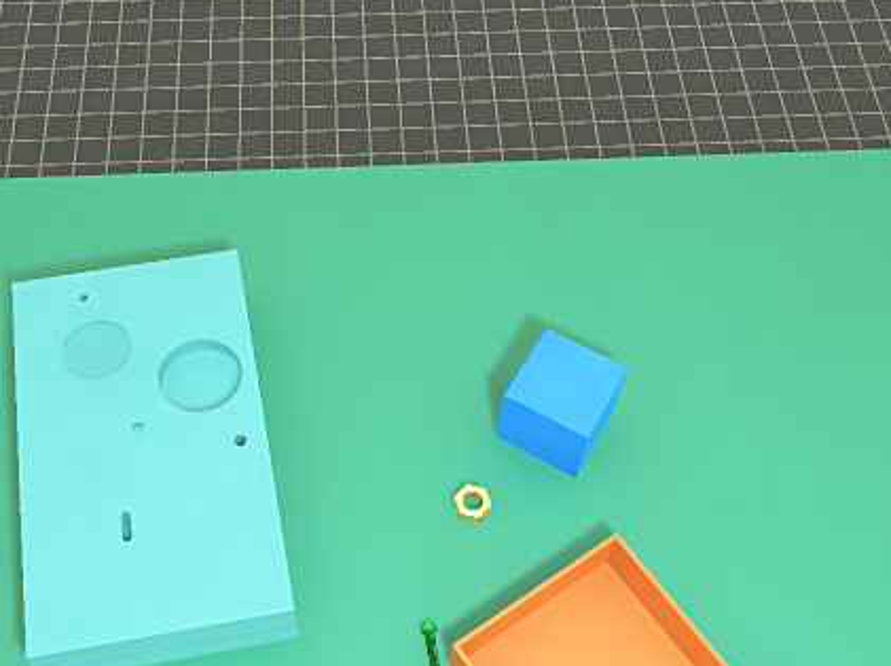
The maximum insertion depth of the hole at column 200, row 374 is 11 mm.
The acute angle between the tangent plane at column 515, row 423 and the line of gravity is 0 degrees.
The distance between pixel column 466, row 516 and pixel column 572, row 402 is 78 mm.
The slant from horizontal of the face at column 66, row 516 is 0 degrees.
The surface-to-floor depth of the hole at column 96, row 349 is 3 mm.
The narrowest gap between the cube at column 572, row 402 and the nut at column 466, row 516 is 33 mm.
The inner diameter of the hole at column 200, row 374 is 43 mm.
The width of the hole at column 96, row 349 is 36 mm.
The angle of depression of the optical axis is 58 degrees.
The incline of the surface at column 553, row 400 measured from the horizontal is 0 degrees.
